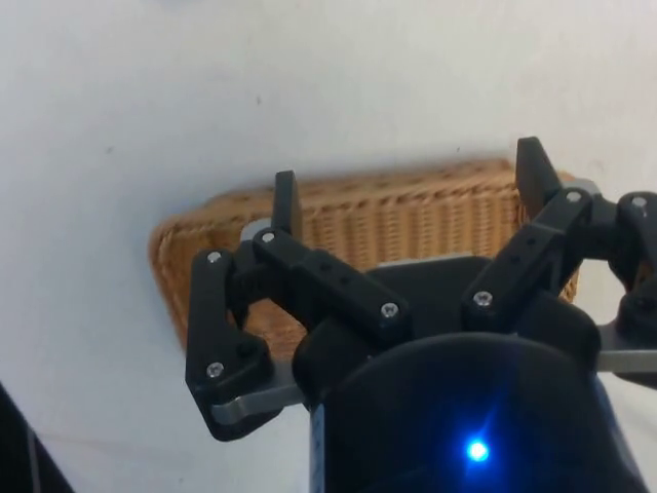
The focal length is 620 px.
Relative to the camera, is the point at [132, 387] farther off than the wicker basket at [175, 257]? Reply YES or NO.
YES
Relative to the camera, is the point at [167, 257] farther off than the point at [3, 439]? Reply YES or NO.
NO
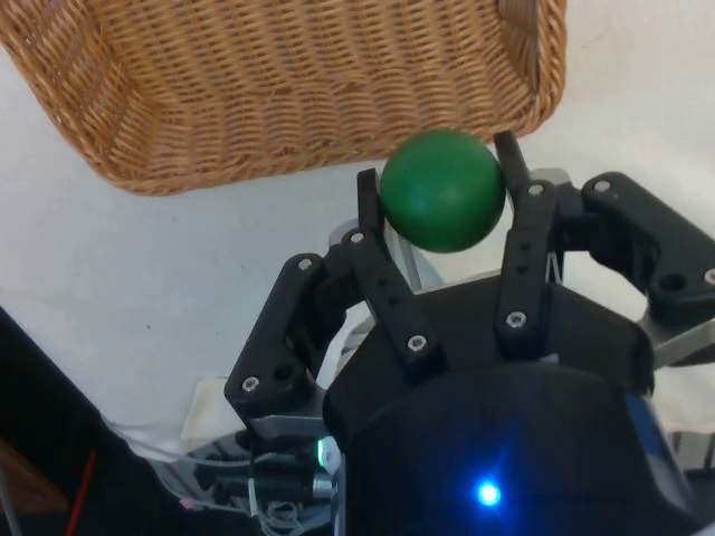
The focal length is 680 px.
Relative to the camera, is the point at [30, 505] farther off than the point at [155, 190]? Reply YES or NO.
YES
Relative to the camera, is the point at [442, 73] farther off than the point at [26, 274]? Reply YES or NO.
NO
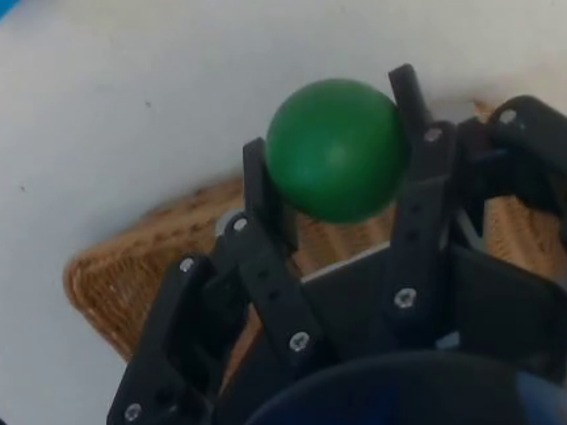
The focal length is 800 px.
Relative to the camera, is the ball at [337, 147] farther off than the point at [412, 12]? Reply YES or NO.
NO
Relative to the camera, is the point at [456, 74] farther off than the point at [0, 213]? Reply YES or NO.
NO
